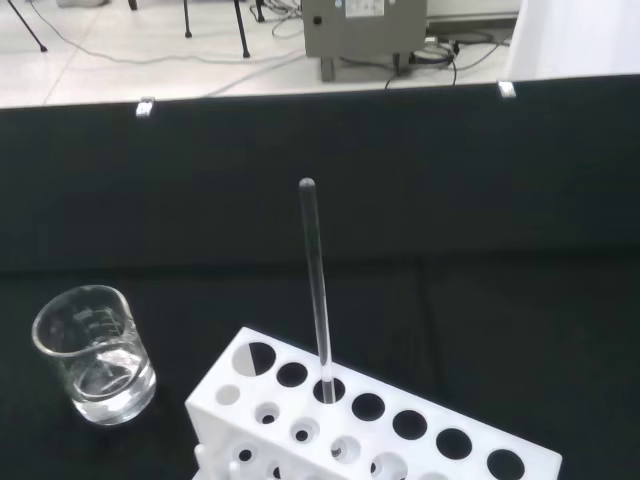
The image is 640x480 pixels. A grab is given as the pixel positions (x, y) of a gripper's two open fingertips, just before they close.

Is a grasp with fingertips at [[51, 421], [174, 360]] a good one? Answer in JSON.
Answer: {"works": false, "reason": "slips"}

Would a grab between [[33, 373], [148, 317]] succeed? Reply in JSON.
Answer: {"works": true}

